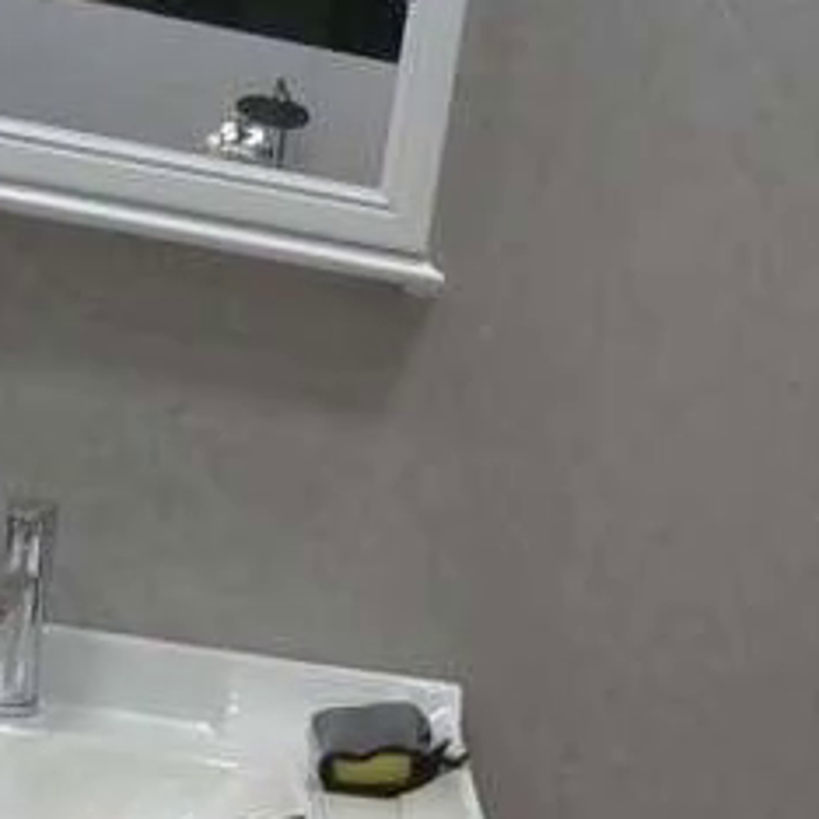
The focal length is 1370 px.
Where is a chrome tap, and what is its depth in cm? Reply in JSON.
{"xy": [12, 607], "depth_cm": 112.4}
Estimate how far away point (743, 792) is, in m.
1.382
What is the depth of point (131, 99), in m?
1.156
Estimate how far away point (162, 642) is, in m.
1.275
